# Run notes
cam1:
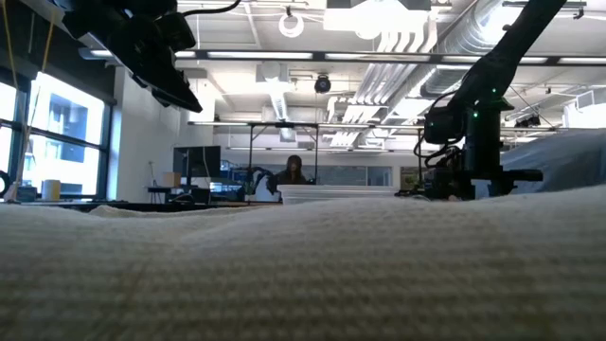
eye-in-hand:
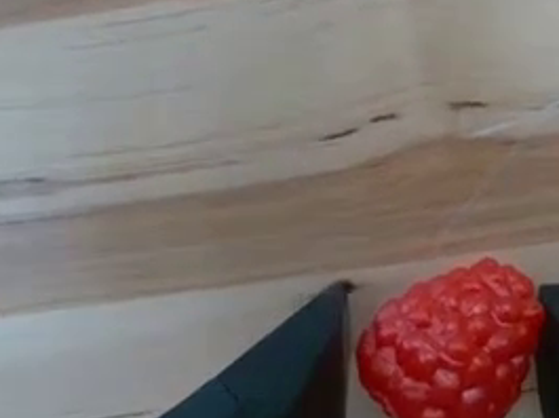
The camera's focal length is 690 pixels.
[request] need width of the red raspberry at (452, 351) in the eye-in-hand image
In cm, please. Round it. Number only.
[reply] 3
